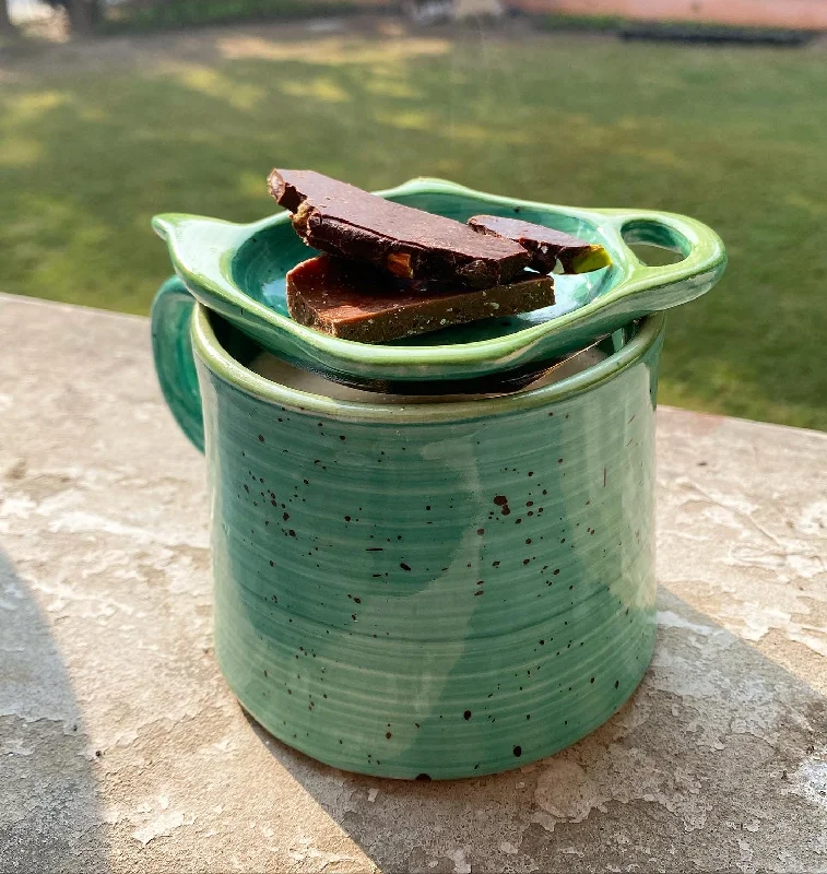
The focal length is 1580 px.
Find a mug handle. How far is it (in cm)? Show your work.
Pixel: (178, 357)
Edge pixels: (167, 281), (200, 451)
Span in pixels = √((200 − 167)² + (451 − 281)²) = 173 px
True span ≈ 4.1 cm
Depth = focal length × true span / span in pixels = 1580 × 4.1 / 173 = 37.4 cm
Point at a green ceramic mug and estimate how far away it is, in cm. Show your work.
Pixel: (424, 555)
Edge pixels: (166, 398), (651, 634)
Span in pixels = √((651 − 166)² + (634 − 398)²) = 539 px
True span ≈ 10.5 cm
Depth = focal length × true span / span in pixels = 1580 × 10.5 / 539 = 30.8 cm
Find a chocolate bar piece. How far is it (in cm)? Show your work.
Pixel: (397, 300)
Edge pixels: (287, 298), (552, 303)
Span in pixels = √((552 − 287)² + (303 − 298)²) = 265 px
True span ≈ 5.2 cm
Depth = focal length × true span / span in pixels = 1580 × 5.2 / 265 = 31.0 cm
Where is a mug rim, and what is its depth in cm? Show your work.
Pixel: (414, 411)
Edge pixels: (214, 375), (660, 339)
Span in pixels = √((660 − 214)² + (375 − 339)²) = 447 px
True span ≈ 8.3 cm
Depth = focal length × true span / span in pixels = 1580 × 8.3 / 447 = 29.3 cm
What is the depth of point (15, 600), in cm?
38.3
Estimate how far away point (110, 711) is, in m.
0.35
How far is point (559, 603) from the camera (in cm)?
31.2
